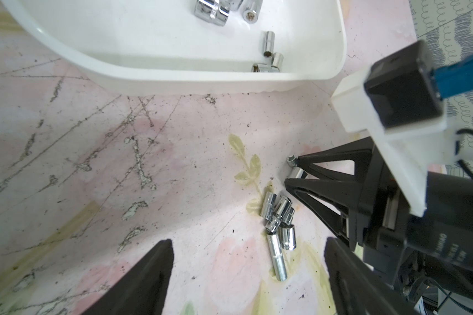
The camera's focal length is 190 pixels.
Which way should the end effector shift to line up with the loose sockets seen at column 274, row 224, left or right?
right
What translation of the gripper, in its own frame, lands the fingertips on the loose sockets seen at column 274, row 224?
1.1 inches to the right, 2.9 inches down, 3.2 inches forward
